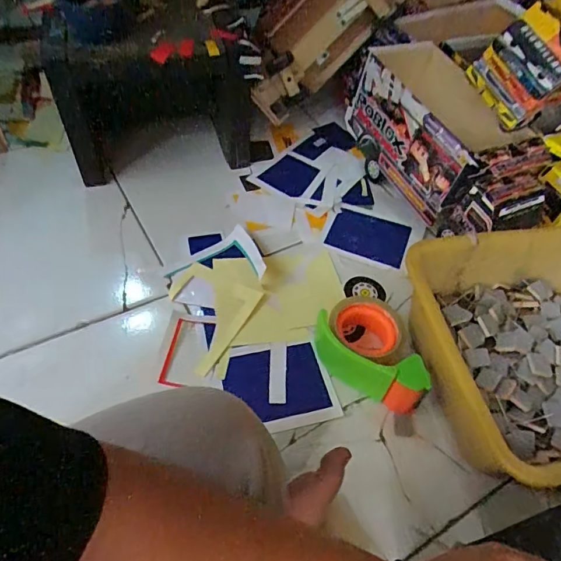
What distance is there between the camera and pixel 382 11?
847 millimetres

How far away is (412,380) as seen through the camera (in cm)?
48.4

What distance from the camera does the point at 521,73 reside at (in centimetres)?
55.5

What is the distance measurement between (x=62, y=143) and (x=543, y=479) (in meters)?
0.788

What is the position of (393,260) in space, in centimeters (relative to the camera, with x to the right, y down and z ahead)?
(16.9, -2.9, 67.7)

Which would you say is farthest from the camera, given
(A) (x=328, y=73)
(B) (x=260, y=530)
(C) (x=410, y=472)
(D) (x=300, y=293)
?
(A) (x=328, y=73)

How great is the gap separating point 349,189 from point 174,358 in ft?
1.373

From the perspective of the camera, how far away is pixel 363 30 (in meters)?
0.854

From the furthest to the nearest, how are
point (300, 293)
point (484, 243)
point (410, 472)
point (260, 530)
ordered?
point (300, 293), point (484, 243), point (410, 472), point (260, 530)

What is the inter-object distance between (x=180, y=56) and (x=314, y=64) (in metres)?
0.303

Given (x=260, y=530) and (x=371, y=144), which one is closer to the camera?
(x=260, y=530)

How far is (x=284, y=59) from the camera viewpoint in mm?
803

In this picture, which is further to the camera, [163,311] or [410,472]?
[163,311]

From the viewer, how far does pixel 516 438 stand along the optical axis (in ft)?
1.488

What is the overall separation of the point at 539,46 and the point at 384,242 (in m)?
0.307

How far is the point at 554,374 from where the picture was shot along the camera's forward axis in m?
0.493

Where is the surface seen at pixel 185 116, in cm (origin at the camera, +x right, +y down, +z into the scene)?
(-16.9, -29.2, 80.7)

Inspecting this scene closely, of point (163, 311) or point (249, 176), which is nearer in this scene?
point (163, 311)

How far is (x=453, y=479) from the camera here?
48.3 centimetres

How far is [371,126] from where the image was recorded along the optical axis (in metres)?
0.736

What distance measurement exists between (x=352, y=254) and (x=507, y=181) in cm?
22.8

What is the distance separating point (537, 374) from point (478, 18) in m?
0.733

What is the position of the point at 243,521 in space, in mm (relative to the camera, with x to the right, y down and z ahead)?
(-21, 138, 260)
